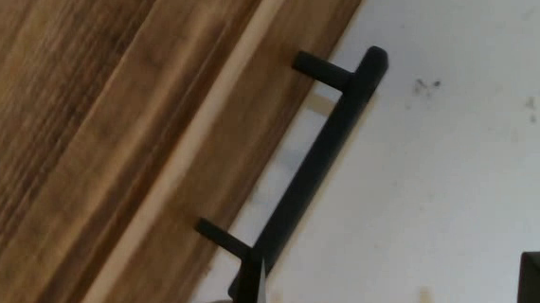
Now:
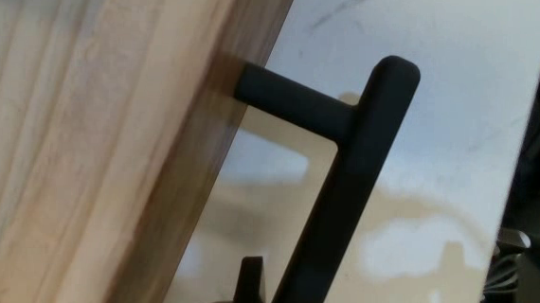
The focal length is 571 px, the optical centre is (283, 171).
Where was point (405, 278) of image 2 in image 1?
out of view
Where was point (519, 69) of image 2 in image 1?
out of view
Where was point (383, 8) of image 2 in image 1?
out of view
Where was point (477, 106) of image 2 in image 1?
out of view
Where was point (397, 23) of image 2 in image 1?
out of view
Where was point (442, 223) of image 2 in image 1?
out of view
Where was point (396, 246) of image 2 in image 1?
out of view
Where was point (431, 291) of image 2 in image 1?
out of view
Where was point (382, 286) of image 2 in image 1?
out of view
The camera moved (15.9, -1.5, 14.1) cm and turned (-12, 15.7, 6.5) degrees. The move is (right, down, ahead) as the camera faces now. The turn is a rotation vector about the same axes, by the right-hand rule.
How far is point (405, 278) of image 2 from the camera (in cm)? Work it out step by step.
Match in image 1: out of view, so can't triangulate
Depth by eye ≈ 25.2 cm
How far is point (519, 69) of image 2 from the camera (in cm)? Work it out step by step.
Match in image 1: out of view, so can't triangulate
Depth by eye ≈ 25.5 cm
